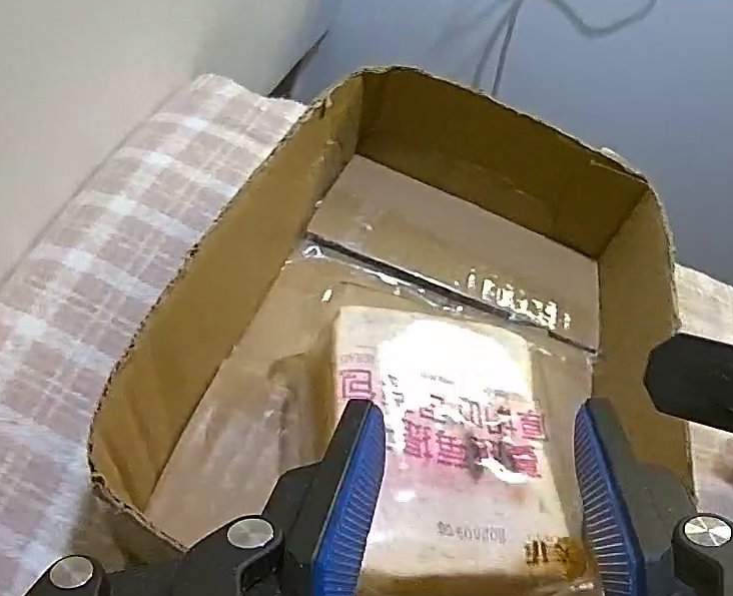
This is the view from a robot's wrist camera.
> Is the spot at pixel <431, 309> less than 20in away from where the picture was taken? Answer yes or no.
Yes
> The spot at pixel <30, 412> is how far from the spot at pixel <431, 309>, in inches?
About 6.9in
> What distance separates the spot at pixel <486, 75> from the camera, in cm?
About 71.0cm
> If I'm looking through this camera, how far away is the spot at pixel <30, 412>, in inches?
About 7.8in
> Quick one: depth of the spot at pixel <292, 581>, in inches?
About 3.1in
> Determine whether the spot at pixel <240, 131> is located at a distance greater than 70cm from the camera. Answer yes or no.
No
